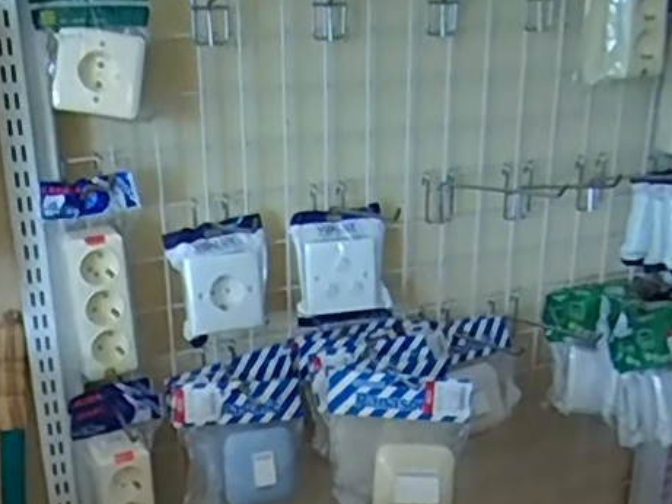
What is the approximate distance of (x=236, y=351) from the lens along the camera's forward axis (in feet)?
3.285

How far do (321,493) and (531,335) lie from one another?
37.6cm

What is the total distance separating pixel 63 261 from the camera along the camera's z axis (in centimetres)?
83.0

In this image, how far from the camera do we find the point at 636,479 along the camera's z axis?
4.545 ft

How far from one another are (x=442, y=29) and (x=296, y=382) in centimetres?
46.0

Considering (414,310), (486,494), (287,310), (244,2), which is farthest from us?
(486,494)

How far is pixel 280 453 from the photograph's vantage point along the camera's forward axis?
89.0cm

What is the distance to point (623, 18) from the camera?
3.295 ft

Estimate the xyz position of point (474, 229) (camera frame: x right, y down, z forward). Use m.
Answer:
(0.186, -0.030, 1.119)

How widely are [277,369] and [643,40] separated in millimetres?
610

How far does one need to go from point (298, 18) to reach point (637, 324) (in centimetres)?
55.9

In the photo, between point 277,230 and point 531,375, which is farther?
point 531,375

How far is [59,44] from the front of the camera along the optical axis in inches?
30.93

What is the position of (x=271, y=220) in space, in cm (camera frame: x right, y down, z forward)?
(-7.7, -3.7, 98.2)

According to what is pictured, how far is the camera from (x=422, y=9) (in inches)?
39.71

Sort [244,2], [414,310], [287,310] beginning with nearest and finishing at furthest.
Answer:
1. [244,2]
2. [287,310]
3. [414,310]

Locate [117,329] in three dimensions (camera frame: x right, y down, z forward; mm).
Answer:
(-234, 83, 870)

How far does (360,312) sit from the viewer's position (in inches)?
39.64

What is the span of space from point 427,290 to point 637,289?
1.086ft

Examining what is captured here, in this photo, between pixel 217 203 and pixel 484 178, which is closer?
pixel 217 203

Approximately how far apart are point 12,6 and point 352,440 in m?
0.537

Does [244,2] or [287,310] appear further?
[287,310]

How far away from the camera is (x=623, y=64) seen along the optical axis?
1040mm
